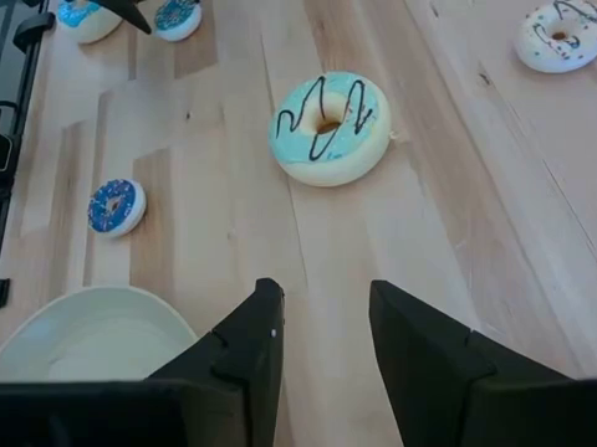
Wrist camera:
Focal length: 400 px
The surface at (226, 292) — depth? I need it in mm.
approx. 265 mm

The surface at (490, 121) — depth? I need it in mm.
approx. 258 mm

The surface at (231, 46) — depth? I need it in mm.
approx. 366 mm

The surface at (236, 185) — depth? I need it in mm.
approx. 299 mm

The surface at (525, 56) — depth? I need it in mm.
approx. 259 mm

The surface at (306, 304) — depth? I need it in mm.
approx. 245 mm

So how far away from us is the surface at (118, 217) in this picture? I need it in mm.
approx. 301 mm

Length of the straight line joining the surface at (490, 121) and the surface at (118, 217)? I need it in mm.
approx. 268 mm

